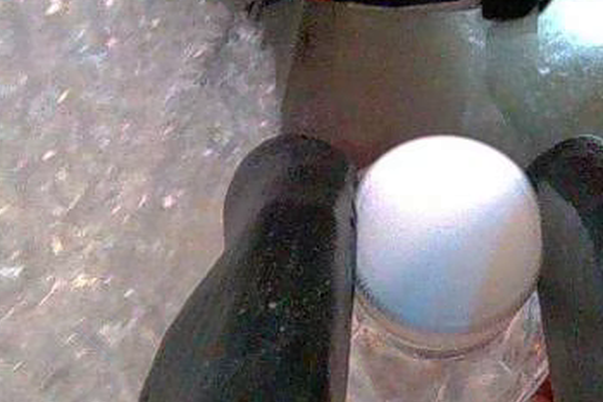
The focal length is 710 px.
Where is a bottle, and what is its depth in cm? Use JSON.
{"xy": [452, 207], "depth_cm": 9.1}
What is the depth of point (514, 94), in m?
0.48
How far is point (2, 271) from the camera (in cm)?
10.0
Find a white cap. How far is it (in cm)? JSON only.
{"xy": [448, 242], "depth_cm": 8.9}
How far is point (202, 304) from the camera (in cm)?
6.7
